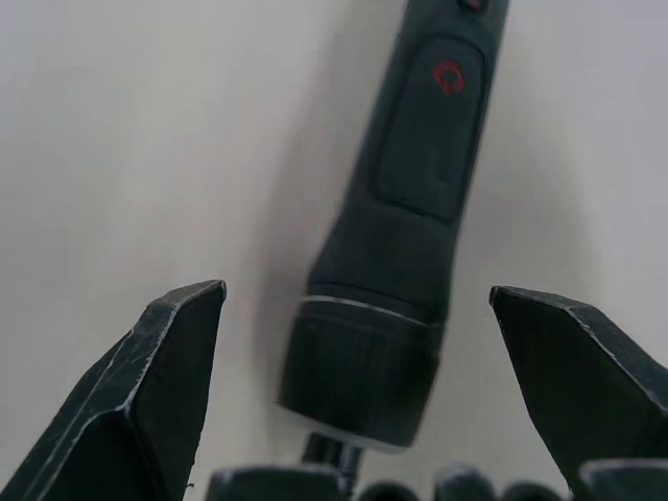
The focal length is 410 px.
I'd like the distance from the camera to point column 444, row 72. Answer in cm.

Approx. 11.5 cm.

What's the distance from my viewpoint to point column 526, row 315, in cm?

Approx. 8.9 cm.

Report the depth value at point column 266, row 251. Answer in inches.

Approx. 4.9 in.

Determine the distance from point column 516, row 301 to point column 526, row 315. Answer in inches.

Approx. 0.2 in.

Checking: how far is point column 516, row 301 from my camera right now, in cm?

Approx. 9.4 cm.

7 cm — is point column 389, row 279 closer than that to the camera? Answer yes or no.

No.

